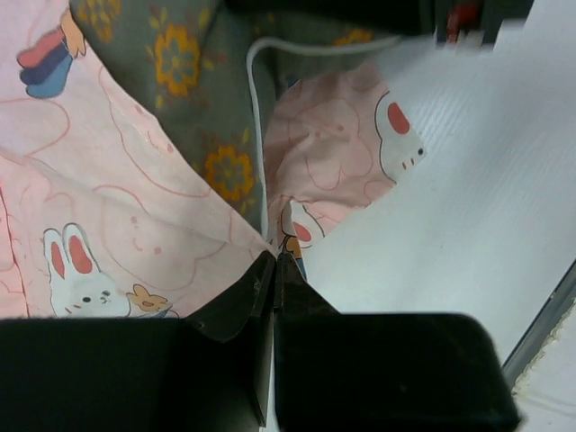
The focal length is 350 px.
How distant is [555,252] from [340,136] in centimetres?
21.4

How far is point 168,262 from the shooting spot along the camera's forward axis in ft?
0.651

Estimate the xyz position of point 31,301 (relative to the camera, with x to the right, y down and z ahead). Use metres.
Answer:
(-0.179, 0.063, 0.252)

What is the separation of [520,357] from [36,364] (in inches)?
15.25

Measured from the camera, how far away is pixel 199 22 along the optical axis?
0.442 feet

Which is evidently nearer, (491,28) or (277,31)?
(491,28)

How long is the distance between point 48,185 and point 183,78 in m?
0.129

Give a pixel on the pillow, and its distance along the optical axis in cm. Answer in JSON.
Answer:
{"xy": [181, 54], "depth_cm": 13.8}

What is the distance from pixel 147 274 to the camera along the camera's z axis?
8.06 inches

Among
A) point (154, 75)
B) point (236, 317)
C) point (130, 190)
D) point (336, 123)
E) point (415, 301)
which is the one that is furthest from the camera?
point (415, 301)

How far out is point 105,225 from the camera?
203 mm

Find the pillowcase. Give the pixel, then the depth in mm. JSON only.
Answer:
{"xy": [118, 207], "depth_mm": 198}

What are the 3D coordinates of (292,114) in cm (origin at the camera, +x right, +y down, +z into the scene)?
(0.8, -6.5, 22.6)

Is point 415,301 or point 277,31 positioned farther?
point 415,301

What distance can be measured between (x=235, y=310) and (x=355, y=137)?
0.182 m

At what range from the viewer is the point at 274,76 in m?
0.193

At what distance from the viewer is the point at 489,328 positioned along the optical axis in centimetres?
29.9

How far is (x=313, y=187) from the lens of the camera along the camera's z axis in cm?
23.7

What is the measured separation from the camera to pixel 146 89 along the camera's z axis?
149mm
